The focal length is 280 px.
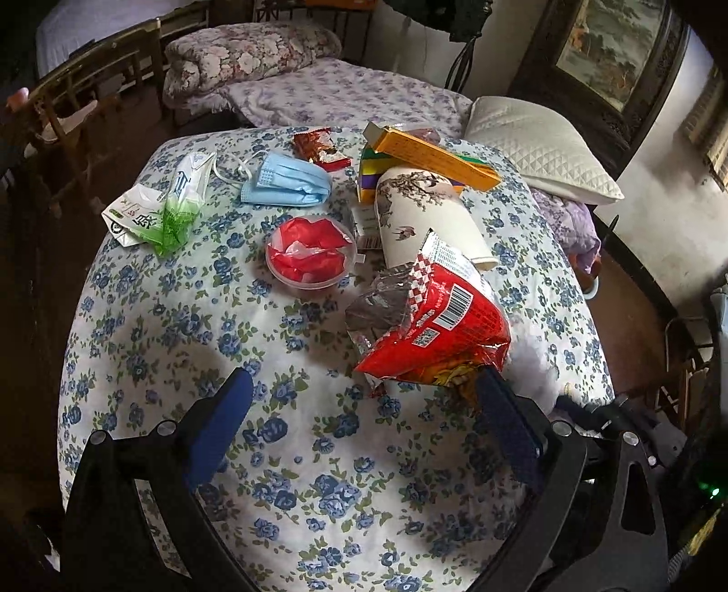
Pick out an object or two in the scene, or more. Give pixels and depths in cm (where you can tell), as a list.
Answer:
- red snack bag (437, 328): 12.0 cm
- blue face mask (286, 180): 20.5 cm
- white pillow (541, 145): 45.9 cm
- floral quilt (245, 50)
- orange box (432, 152): 16.3 cm
- green-white packet (168, 206): 13.8 cm

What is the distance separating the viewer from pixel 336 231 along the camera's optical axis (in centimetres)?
18.1

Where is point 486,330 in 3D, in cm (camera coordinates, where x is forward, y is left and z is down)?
(13.5, -6.3, 2.0)

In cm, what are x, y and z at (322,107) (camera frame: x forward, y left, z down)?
(64.5, 11.5, -50.6)

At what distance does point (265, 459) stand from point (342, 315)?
104 millimetres

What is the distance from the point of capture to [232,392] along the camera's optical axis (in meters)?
0.091

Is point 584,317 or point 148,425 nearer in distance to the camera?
point 148,425

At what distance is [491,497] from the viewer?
0.132m

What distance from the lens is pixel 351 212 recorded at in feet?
0.686

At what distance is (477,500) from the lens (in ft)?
0.430

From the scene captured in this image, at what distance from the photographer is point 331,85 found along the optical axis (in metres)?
0.906

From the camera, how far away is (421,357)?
0.132 metres

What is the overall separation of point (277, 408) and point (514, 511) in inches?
6.86

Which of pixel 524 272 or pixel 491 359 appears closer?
pixel 491 359

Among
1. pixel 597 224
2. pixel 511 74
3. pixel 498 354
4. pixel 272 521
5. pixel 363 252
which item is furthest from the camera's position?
pixel 597 224

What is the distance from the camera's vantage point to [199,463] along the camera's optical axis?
0.198 ft

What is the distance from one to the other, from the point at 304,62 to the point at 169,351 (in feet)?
4.555

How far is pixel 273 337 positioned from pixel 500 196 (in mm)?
282
